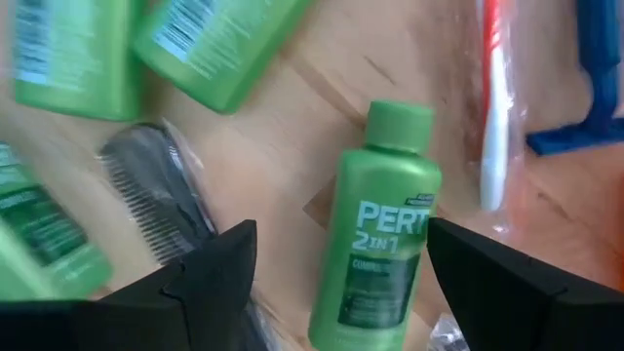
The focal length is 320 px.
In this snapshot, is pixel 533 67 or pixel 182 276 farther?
pixel 533 67

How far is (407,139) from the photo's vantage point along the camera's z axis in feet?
0.349

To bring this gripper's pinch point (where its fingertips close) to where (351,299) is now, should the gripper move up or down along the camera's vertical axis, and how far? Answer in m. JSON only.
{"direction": "down", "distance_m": 0.026}

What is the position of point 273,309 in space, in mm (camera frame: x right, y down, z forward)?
(-20, 60, 142)

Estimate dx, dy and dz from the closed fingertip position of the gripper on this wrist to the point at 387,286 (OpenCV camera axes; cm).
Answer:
(1.4, 2.1, 0.4)

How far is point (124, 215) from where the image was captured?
0.133 meters

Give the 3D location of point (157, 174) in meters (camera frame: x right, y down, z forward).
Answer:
(-0.065, -0.001, 0.128)

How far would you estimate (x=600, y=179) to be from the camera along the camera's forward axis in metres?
0.127

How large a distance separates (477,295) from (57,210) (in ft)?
0.497

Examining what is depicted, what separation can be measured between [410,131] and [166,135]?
0.094 m

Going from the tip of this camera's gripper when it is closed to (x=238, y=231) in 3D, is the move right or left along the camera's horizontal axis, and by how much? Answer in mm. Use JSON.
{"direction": "left", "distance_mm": 34}

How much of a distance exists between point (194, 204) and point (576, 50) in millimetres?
159

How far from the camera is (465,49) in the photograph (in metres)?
0.113

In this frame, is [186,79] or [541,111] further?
[541,111]

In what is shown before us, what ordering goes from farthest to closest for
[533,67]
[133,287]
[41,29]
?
1. [533,67]
2. [41,29]
3. [133,287]

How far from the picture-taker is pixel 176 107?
0.409ft

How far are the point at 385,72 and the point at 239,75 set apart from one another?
5.5 centimetres

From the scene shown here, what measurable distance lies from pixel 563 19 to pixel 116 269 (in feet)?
0.672

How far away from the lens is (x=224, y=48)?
0.098 meters

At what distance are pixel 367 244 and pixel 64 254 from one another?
0.113 meters

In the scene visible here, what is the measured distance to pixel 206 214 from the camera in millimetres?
133

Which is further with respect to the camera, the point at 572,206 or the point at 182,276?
the point at 572,206

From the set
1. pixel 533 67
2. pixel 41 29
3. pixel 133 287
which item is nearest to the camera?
pixel 133 287

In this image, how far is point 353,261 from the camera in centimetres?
11.1

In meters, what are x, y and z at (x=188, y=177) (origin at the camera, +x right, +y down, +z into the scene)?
(-0.053, 0.001, 0.130)

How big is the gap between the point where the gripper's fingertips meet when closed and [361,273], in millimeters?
17

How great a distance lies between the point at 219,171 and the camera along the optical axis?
13.0cm
